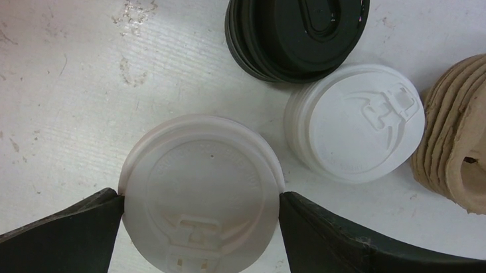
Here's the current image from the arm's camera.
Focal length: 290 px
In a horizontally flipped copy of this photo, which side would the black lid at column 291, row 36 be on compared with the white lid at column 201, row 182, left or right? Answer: left
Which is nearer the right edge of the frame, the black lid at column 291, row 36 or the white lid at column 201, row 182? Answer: the black lid
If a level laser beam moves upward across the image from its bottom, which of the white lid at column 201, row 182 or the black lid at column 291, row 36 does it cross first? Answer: the white lid
